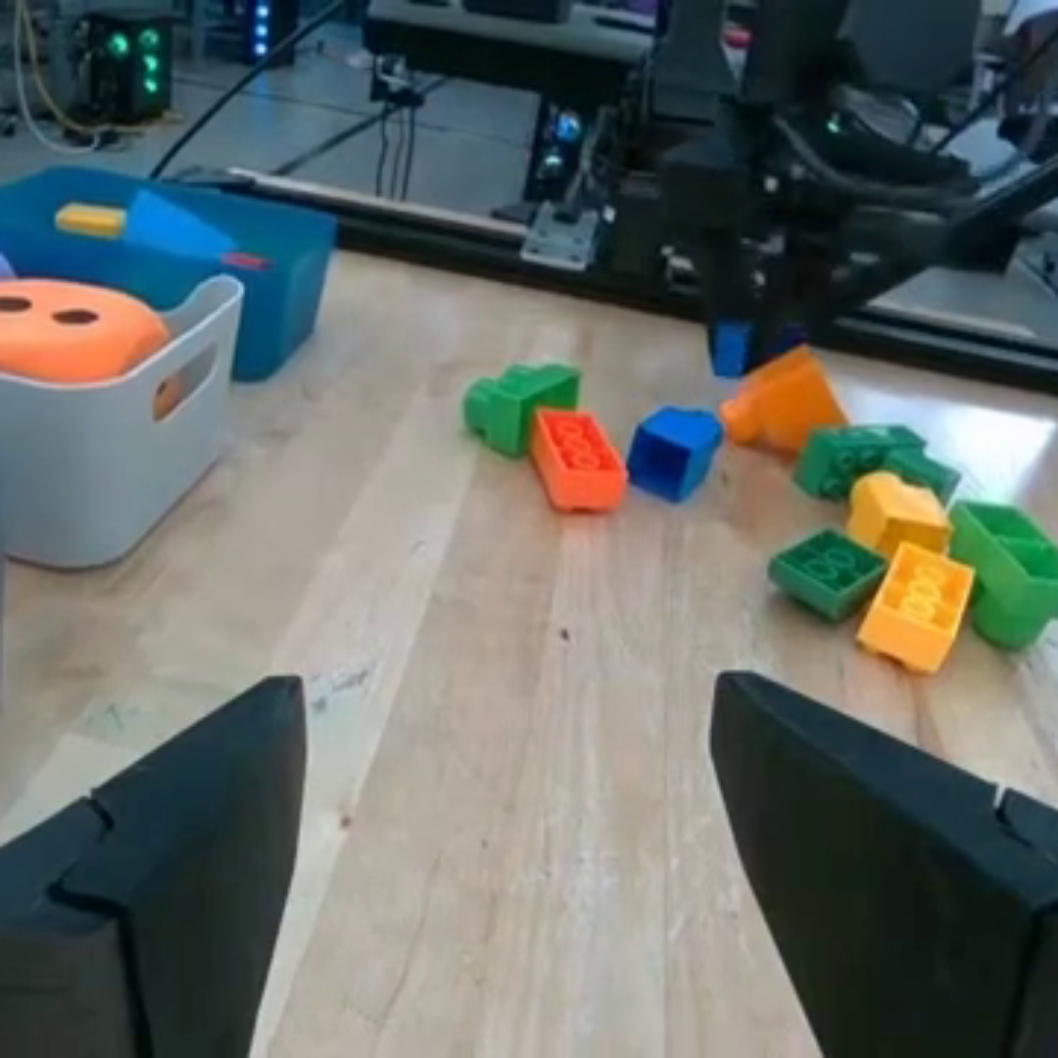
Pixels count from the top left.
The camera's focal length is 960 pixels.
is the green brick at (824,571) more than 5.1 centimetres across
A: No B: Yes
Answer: A
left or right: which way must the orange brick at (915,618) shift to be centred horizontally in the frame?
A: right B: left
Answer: B
